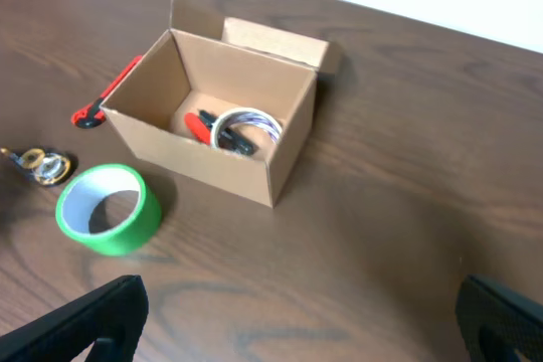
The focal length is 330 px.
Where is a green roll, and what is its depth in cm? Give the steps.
Location: (109, 179)
Endpoints: (75, 177), (142, 244)
Span in pixels = sqrt((142 - 75)^2 + (244 - 177)^2) = 95 px
Physical span: about 9.9 cm
Depth = focal length * physical span / span in pixels = 330 * 9.9 / 95 = 34.4 cm
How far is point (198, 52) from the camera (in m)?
0.405
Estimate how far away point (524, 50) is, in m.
0.546
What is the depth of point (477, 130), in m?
0.456
